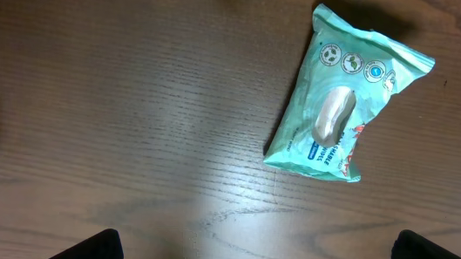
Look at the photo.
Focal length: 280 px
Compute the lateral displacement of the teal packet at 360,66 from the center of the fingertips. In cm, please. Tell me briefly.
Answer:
Just about 6.7 centimetres right.
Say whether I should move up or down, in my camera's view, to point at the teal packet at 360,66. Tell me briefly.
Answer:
Nudge it up.
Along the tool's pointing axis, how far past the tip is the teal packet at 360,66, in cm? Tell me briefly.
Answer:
The teal packet at 360,66 is 11.4 centimetres ahead.
